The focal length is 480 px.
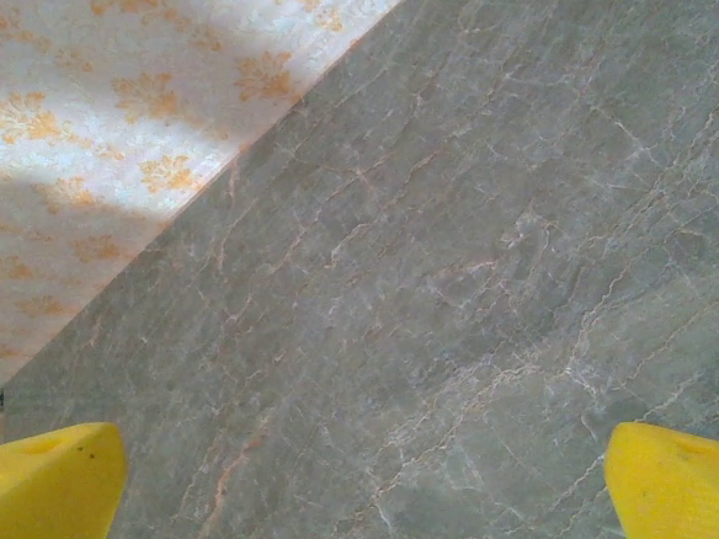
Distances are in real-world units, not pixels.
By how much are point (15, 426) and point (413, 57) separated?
0.707 meters

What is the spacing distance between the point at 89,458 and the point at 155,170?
41.8 cm

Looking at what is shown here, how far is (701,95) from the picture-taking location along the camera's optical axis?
0.233 meters

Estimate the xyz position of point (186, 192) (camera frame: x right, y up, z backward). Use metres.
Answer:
(-0.176, 0.079, -0.491)

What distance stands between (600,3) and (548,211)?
0.412 ft

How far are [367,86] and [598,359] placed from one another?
25.8cm

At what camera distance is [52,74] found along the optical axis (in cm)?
34.6

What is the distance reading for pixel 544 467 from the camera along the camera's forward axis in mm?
246

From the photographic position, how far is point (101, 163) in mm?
429

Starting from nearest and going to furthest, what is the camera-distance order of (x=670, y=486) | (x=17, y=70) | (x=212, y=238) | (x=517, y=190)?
(x=670, y=486)
(x=517, y=190)
(x=17, y=70)
(x=212, y=238)

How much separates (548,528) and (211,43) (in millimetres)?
384

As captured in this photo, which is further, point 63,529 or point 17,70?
point 17,70

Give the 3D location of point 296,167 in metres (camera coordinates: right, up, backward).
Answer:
(-0.053, 0.086, -0.406)

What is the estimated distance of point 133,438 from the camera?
0.480 metres

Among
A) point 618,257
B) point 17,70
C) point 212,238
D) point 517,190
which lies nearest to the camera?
point 618,257

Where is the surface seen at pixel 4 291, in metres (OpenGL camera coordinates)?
(-0.405, -0.024, -0.547)

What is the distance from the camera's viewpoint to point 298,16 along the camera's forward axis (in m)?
0.360

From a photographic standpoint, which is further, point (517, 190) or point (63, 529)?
point (517, 190)

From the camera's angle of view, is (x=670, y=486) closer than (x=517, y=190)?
Yes

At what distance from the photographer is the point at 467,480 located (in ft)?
0.884

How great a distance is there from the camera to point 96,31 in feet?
1.077

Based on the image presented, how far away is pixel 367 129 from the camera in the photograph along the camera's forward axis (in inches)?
14.38

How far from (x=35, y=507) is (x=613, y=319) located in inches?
9.58
